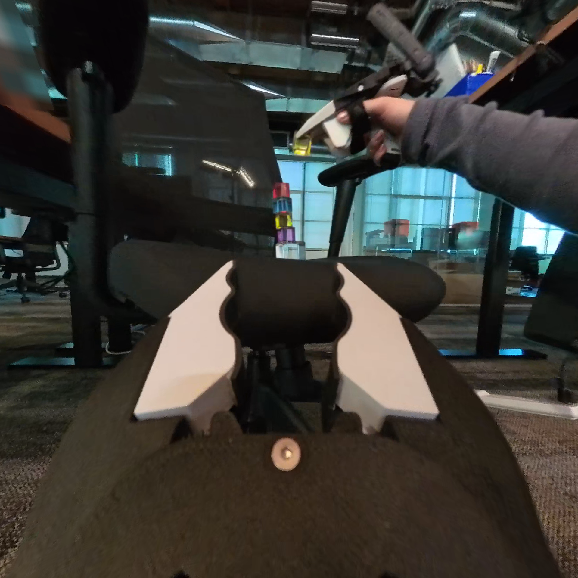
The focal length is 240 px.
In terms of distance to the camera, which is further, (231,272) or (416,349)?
(231,272)

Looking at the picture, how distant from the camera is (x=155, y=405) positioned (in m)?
0.063

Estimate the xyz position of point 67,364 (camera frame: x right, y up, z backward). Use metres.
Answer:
(-0.901, -0.308, -0.985)

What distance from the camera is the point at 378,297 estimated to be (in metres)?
0.104

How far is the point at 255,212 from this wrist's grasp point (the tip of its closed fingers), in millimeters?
590

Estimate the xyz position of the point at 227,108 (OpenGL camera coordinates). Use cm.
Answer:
(-17.2, 50.7, -68.3)

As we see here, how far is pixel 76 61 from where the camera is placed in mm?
271

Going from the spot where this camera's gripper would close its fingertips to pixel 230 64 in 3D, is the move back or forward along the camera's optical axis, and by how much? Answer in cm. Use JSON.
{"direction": "forward", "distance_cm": 301.3}

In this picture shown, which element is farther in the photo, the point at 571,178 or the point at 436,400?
the point at 571,178

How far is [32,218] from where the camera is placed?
256.1 centimetres

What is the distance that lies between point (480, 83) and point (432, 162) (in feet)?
3.278

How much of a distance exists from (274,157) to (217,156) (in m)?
0.203

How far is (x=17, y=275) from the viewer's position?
264.1cm

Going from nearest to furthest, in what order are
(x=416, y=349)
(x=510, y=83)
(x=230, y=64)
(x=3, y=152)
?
1. (x=416, y=349)
2. (x=3, y=152)
3. (x=510, y=83)
4. (x=230, y=64)

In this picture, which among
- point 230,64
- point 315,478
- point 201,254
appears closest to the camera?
point 315,478

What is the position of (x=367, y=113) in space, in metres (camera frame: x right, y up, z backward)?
(0.102, 0.230, -0.317)

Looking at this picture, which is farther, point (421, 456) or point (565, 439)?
point (565, 439)

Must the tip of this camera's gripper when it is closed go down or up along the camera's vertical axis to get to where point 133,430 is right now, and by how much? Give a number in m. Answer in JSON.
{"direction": "down", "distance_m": 0.049}

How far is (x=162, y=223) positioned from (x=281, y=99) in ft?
12.668

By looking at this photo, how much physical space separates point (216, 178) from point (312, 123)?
1.197ft

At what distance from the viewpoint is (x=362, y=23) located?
2.557 meters

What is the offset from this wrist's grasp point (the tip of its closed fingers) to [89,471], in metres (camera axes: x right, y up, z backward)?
(-0.042, -0.053, 0.102)

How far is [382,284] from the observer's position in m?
0.291

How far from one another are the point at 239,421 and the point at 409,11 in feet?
12.826

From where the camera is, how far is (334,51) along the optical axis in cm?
275.6

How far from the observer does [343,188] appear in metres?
0.636

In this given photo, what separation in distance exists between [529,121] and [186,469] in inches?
16.05
